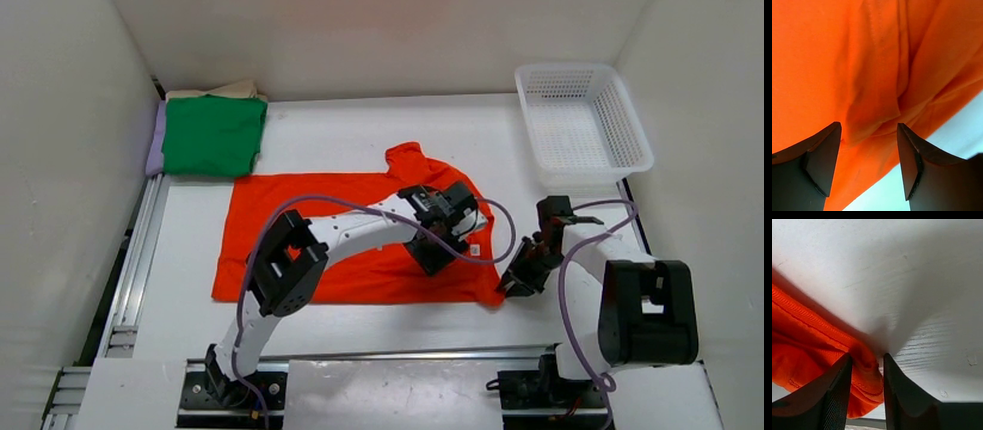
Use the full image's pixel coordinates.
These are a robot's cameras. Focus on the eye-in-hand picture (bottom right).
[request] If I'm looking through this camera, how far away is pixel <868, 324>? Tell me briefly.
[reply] In camera coordinates, pixel <868, 324> has a depth of 12.6 cm.
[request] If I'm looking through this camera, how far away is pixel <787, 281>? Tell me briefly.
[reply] In camera coordinates, pixel <787, 281> has a depth of 11.8 cm.
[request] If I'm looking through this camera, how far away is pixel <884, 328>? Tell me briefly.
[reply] In camera coordinates, pixel <884, 328> has a depth of 12.4 cm.
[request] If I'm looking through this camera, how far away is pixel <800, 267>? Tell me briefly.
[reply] In camera coordinates, pixel <800, 267> has a depth of 10.7 cm.
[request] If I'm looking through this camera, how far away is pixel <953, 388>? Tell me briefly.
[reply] In camera coordinates, pixel <953, 388> has a depth of 15.3 cm.
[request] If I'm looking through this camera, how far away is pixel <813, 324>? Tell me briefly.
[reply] In camera coordinates, pixel <813, 324> has a depth of 13.7 cm.
